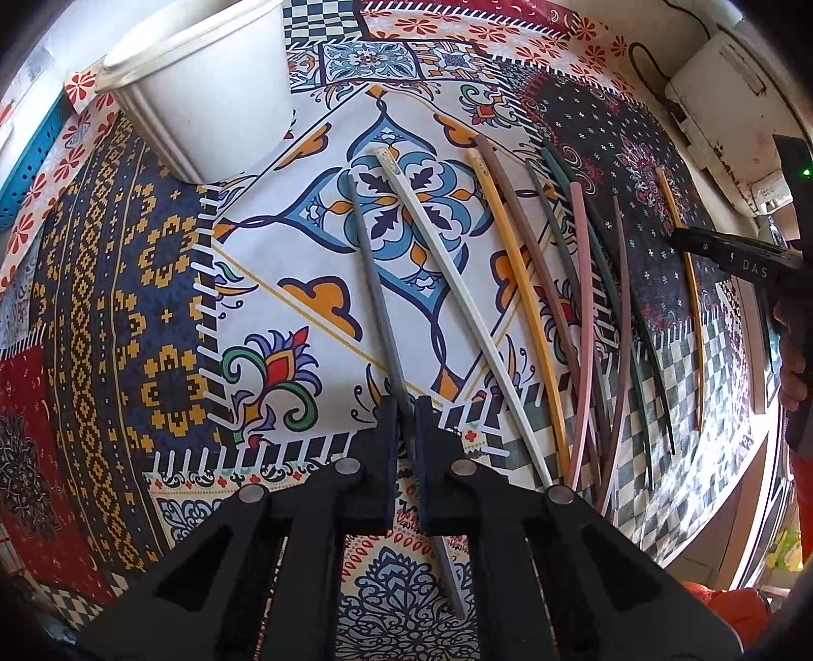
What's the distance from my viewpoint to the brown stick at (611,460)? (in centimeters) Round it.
~13 cm
